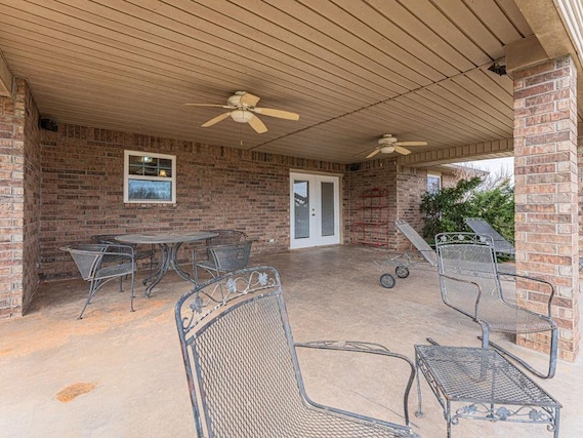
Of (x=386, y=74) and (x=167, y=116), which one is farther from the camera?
(x=167, y=116)

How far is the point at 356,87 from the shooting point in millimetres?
3421

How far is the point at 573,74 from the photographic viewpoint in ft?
6.98

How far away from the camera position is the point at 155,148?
5.56 metres

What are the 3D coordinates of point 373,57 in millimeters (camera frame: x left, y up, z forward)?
(-780, 1520, 2752)

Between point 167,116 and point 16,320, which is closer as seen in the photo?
point 16,320

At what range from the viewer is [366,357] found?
7.07 feet

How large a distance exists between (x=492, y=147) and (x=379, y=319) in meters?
5.07

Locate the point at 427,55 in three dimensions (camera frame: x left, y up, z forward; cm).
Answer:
(-128, 152, 270)

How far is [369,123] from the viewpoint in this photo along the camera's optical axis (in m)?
4.76

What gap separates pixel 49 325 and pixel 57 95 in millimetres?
2697

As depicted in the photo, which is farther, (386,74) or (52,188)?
(52,188)

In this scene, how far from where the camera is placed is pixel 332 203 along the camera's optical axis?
8.62m

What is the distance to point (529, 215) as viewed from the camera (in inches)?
87.8

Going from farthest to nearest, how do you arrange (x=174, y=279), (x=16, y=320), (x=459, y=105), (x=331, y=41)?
1. (x=174, y=279)
2. (x=459, y=105)
3. (x=16, y=320)
4. (x=331, y=41)

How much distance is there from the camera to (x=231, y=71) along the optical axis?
9.82 ft

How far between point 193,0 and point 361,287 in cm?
356

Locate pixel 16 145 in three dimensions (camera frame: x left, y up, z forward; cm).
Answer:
(276, 74, 306)

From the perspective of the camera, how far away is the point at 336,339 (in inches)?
95.7

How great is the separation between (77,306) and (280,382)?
10.5 ft

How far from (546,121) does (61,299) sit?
5.27m

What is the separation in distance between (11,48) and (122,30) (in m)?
1.10

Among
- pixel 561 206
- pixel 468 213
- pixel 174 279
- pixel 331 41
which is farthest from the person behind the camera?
pixel 468 213
